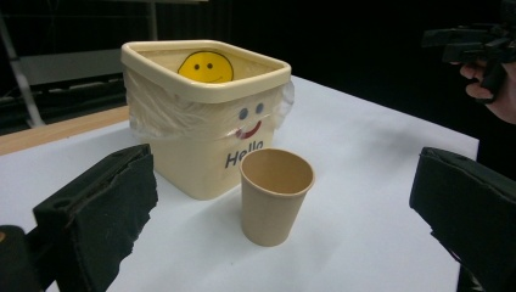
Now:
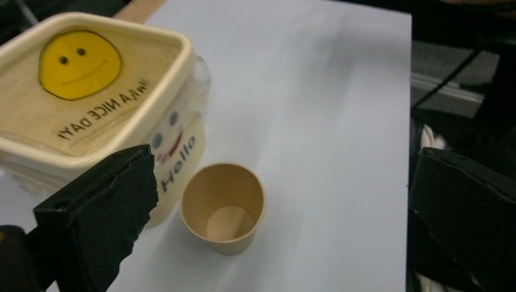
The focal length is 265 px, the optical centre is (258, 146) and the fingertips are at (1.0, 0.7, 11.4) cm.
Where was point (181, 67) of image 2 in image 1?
[278, 75]
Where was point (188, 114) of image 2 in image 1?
[271, 112]
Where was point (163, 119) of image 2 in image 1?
[253, 101]
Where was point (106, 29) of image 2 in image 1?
[233, 54]
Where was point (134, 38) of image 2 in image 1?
[250, 62]
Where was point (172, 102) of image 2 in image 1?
[263, 93]
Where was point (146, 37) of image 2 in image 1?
[259, 62]
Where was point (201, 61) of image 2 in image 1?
[291, 85]
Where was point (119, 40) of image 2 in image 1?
[238, 64]
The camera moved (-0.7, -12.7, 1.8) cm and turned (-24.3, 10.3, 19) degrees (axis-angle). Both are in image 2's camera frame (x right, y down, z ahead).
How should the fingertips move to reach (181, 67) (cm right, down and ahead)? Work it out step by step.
In image 1: (278, 75)
Lens distortion: small
Without the rotation = (278, 75) rotated by (24.3, -10.3, -19) degrees = (176, -65)
Shift in y = -65 − 67 = -132 px
Pixels from centre = -65 − 146 = -211 px
Depth = (focal length × move down − pixels from centre × move ahead) ÷ shift = (265 × (-12.7) − (-211) × 1.8) ÷ (-132) = (-3365.5 − (-379.8)) ÷ (-132) = -2985.7 ÷ (-132) = 22.6 cm
Right of the camera = (x − centre x) × depth ÷ focal length = (181 − 258) × 22.6 ÷ 265 = -6.6 cm
Down from the camera = (y − centre y) × depth ÷ focal length = (67 − 146) × 22.6 ÷ 265 = -6.7 cm
Offset = (right, down, depth) − fingertips = (-6.6, -6.7, 22.6) − (1.0, 0.7, 11.4) = (-7.6, -7.4, 11.2) cm
Between the fingers? no
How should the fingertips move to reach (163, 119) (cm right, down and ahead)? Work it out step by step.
In image 1: (253, 101)
Lens distortion: small
Without the rotation = (253, 101) rotated by (24.3, -10.3, -19) degrees = (160, -19)
Shift in y = -19 − 119 = -138 px
Pixels from centre = -19 − 146 = -165 px
Depth = (focal length × move down − pixels from centre × move ahead) ÷ shift = (265 × (-12.7) − (-165) × 1.8) ÷ (-138) = (-3365.5 − (-297)) ÷ (-138) = -3068.5 ÷ (-138) = 22.2 cm
Right of the camera = (x − centre x) × depth ÷ focal length = (163 − 258) × 22.2 ÷ 265 = -8.0 cm
Down from the camera = (y − centre y) × depth ÷ focal length = (119 − 146) × 22.2 ÷ 265 = -2.3 cm
Offset = (right, down, depth) − fingertips = (-8.0, -2.3, 22.2) − (1.0, 0.7, 11.4) = (-9.0, -3.0, 10.8) cm
Between the fingers? no
